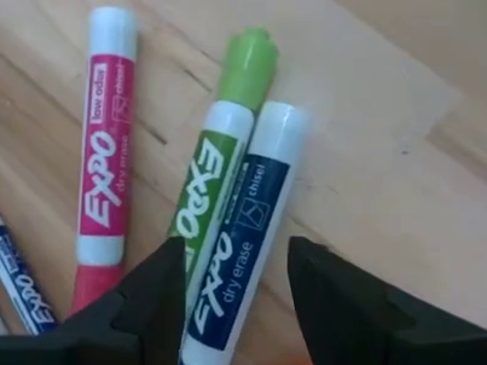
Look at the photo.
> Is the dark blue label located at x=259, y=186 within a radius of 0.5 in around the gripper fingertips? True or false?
False
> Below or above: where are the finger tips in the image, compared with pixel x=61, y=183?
Below
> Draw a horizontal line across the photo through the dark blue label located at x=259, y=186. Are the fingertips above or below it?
Below
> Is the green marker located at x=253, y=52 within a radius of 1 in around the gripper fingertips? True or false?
False
